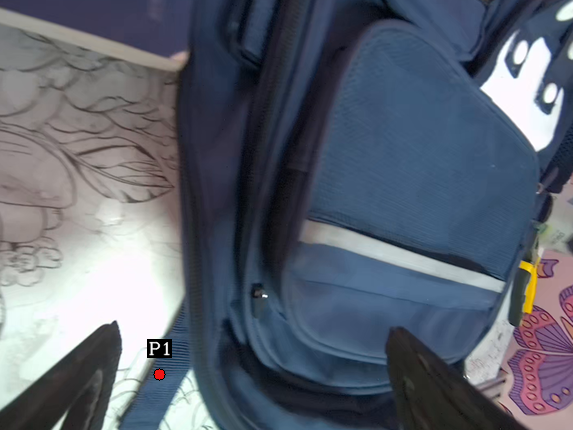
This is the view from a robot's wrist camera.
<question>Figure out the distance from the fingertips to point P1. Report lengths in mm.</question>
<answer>Around 99 mm</answer>
